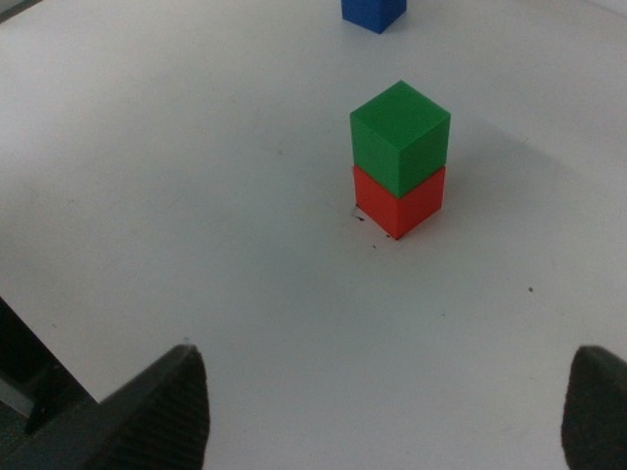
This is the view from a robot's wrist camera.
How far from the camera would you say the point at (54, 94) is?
60.9 centimetres
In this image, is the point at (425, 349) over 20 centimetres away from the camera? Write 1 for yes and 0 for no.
1
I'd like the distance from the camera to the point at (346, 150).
52.0 centimetres
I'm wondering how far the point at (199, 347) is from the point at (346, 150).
21.0 centimetres
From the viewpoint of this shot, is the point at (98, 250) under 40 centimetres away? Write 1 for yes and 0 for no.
0
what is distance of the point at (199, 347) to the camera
43.3 centimetres
